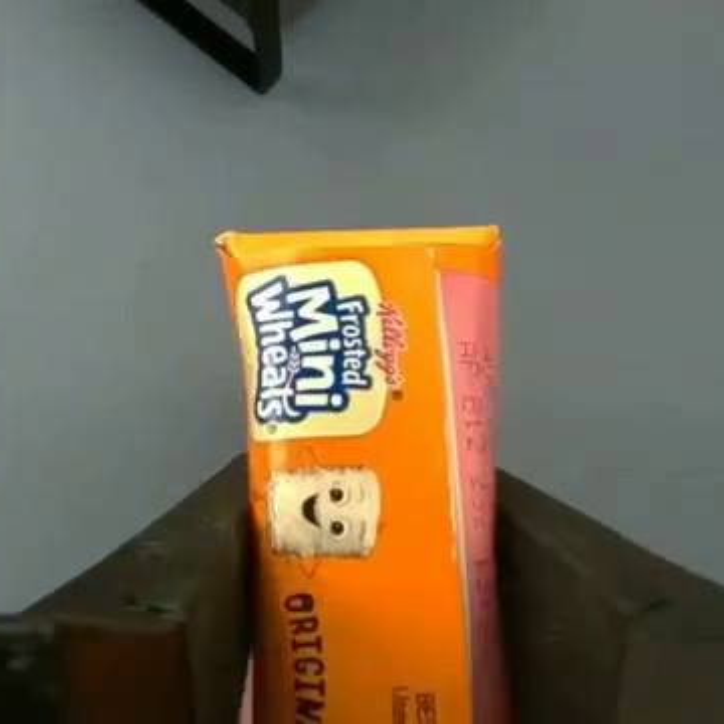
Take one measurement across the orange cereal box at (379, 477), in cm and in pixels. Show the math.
Real size ≈ 3.1 cm
Edge pixels: (249, 480), (492, 475)
Size in the image = √((492 − 249)² + (480 − 475)²) = 243 px
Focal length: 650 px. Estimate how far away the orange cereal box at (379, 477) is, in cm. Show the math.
Depth = focal length × real size ÷ size in the image = 650 × 3.1 ÷ 243 = 8.3 cm
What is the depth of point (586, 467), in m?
0.21
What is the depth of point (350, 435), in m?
0.08
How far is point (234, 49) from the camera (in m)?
0.22
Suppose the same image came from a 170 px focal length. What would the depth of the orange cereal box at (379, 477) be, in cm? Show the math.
Depth = focal length × real size ÷ size in the image = 170 × 3.1 ÷ 243 = 2.2 cm
